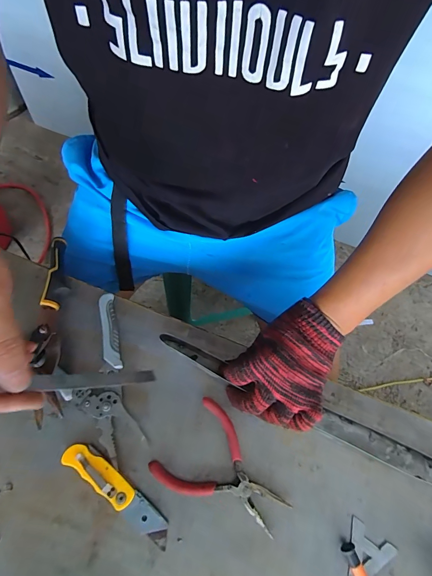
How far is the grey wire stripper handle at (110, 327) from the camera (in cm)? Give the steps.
Edges: (104, 293), (114, 369)
Physical size across the line of sight ~ 9.8 cm
Size in pixels = sqrt((114 - 104)**2 + (369 - 293)**2) = 77 px
Focal length ~ 320 px
Distance from the camera = focal length * physical size / size in pixels = 320 * 9.8 / 77 = 40.7 cm
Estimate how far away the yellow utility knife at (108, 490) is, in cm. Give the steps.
Edges: (66, 448), (166, 537)
Physical size across the line of sight ~ 14.7 cm
Size in pixels = sqrt((166 - 66)**2 + (537 - 448)**2) = 134 px
Distance from the camera = focal length * physical size / size in pixels = 320 * 14.7 / 134 = 35.1 cm
